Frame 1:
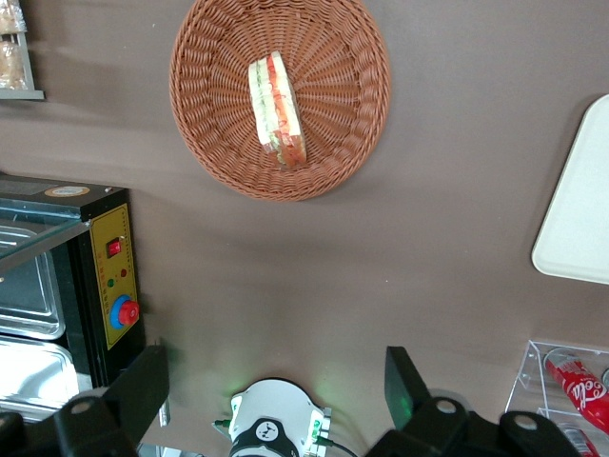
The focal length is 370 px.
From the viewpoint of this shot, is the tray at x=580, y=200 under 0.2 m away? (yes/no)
No.
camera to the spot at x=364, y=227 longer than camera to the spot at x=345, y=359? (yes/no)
No.
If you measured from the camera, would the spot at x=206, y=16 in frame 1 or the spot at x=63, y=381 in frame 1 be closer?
The spot at x=206, y=16 in frame 1, it seems.
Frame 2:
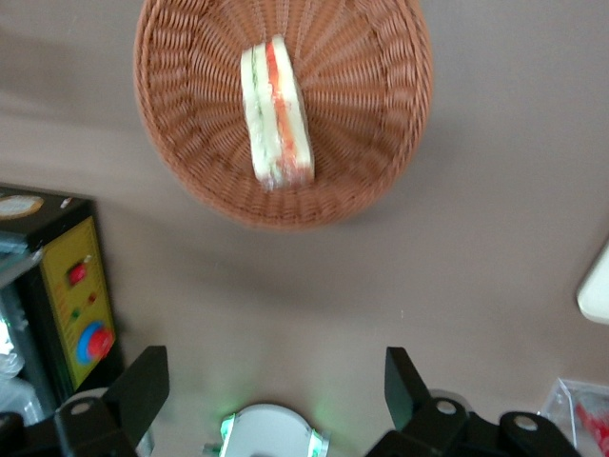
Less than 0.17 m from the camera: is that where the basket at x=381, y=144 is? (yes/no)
No.
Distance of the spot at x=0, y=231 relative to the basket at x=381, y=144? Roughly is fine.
Just about 0.43 m.
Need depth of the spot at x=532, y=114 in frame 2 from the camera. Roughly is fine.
I'd estimate 0.39 m.
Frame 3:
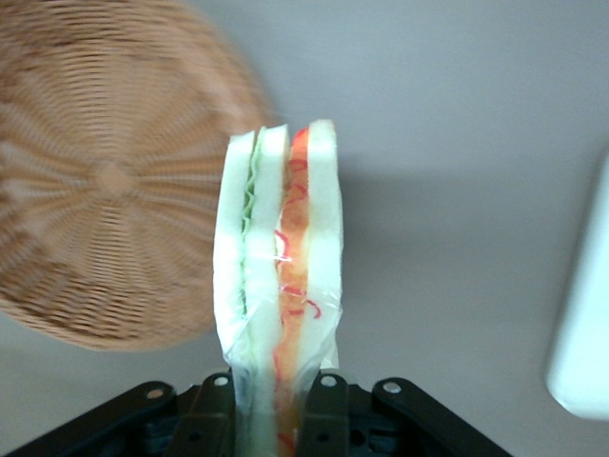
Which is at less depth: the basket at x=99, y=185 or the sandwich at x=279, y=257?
That would be the sandwich.
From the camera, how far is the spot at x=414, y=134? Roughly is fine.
Somewhere near 0.30 m.
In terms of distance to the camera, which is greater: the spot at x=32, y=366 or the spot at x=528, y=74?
The spot at x=32, y=366, it's more distant.
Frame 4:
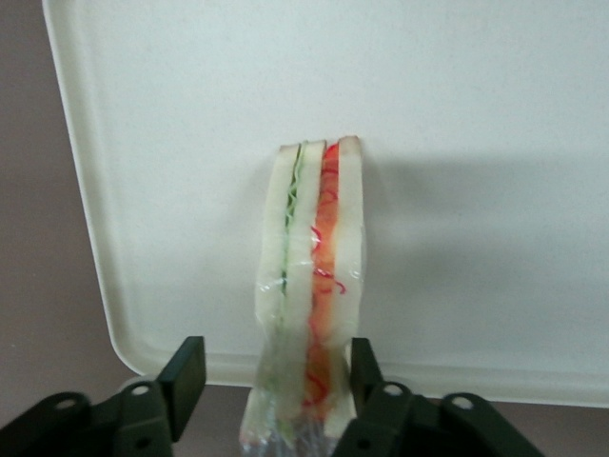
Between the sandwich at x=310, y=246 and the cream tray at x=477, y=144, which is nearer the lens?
The sandwich.
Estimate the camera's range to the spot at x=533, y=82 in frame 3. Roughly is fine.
I'd say 0.28 m.
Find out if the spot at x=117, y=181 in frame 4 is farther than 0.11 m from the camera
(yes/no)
Yes.
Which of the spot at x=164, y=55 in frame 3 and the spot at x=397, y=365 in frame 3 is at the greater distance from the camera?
The spot at x=397, y=365 in frame 3 sits farther back.
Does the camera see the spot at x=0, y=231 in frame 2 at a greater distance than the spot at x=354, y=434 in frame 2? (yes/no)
No.
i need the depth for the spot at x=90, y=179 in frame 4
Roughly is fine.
The depth is 0.23 m.
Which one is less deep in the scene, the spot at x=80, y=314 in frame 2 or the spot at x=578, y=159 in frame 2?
I'd say the spot at x=578, y=159 in frame 2.
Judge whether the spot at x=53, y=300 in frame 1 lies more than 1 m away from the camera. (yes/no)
No.
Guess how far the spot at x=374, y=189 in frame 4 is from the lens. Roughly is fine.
Roughly 0.22 m from the viewpoint.
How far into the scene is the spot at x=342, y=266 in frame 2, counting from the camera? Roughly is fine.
The camera is 0.50 m from the spot at x=342, y=266 in frame 2.
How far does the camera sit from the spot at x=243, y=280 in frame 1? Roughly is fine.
The camera is 0.65 m from the spot at x=243, y=280 in frame 1.
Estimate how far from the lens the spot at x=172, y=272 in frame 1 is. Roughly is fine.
That's 0.67 m.
